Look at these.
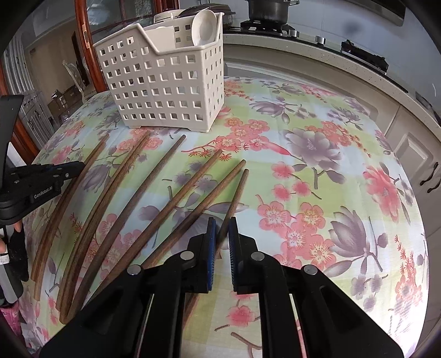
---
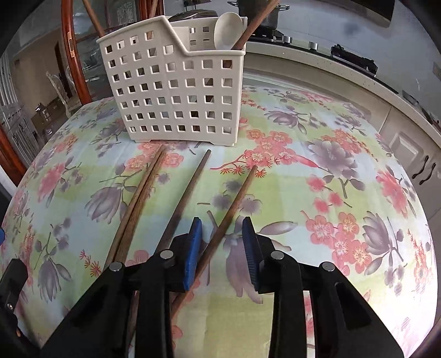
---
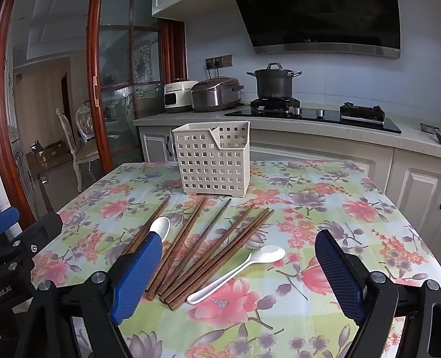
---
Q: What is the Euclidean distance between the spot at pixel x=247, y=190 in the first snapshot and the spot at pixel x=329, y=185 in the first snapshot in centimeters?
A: 8.8
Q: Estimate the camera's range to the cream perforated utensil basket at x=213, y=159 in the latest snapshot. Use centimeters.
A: 42.6
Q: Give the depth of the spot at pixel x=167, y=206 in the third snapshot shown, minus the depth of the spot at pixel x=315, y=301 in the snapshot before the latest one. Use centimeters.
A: 38.7
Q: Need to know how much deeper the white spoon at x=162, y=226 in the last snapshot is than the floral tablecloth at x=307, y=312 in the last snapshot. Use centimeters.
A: 16.3
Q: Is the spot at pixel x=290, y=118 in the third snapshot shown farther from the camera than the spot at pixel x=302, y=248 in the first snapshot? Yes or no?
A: yes
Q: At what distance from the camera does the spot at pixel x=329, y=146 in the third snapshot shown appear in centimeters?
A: 70.7
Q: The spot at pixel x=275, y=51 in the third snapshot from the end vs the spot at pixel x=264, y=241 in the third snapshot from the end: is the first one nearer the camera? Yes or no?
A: no
